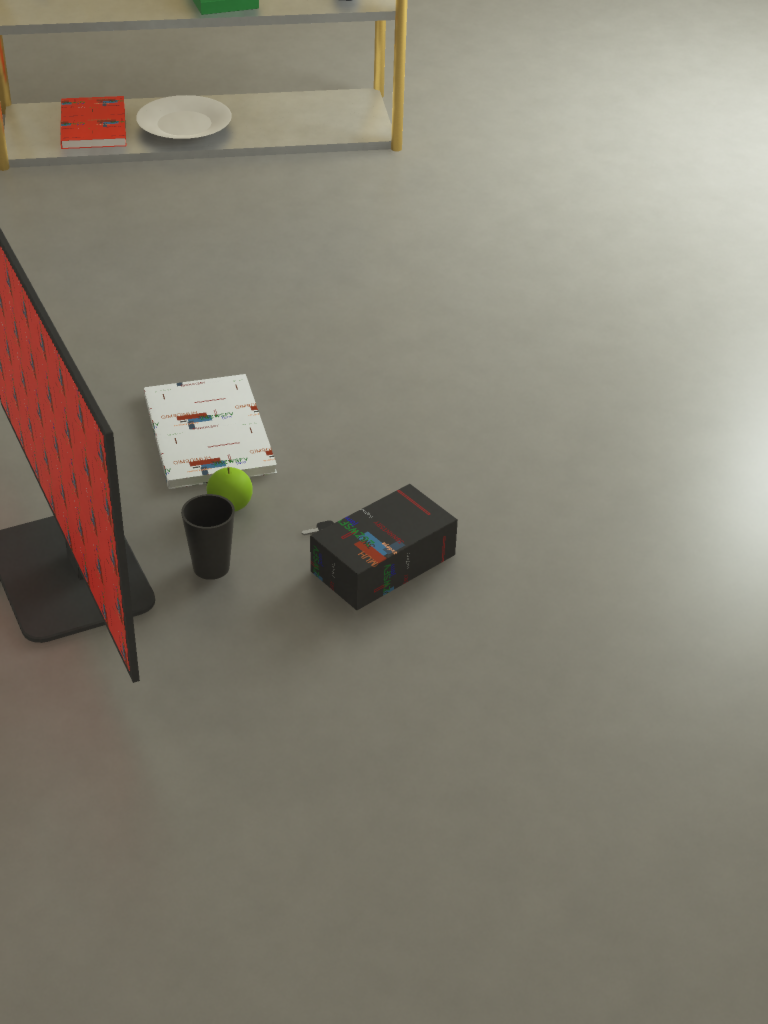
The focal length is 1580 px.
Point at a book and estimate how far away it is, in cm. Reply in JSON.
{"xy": [208, 429], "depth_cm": 224.2}
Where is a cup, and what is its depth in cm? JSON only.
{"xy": [209, 534], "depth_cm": 196.6}
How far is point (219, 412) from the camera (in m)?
2.274
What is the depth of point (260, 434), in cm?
223.7
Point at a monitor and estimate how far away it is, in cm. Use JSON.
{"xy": [68, 484], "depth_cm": 183.0}
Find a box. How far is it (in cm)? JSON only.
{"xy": [383, 546], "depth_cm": 199.0}
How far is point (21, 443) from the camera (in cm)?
208.9
